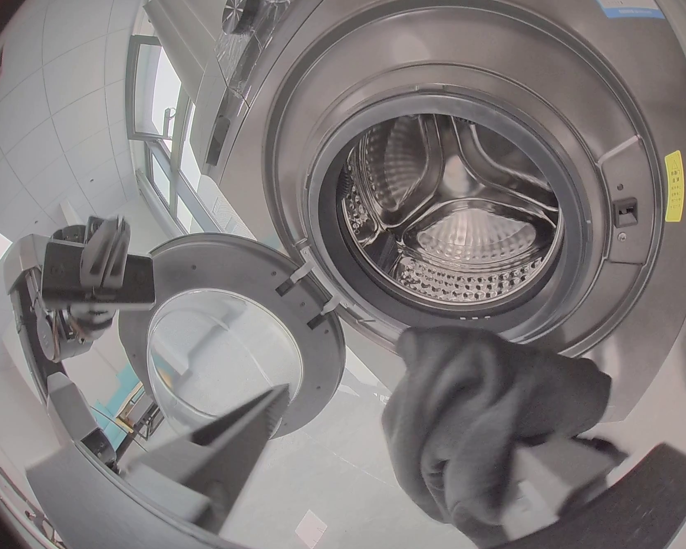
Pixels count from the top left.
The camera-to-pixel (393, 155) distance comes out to 18.2in.
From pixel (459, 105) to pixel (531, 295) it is 9.6in.
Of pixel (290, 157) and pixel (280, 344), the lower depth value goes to pixel (290, 157).
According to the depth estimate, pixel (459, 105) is 4.4in from the camera.
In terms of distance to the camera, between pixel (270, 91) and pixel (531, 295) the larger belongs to pixel (531, 295).
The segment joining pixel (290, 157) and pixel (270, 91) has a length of 3.1in.
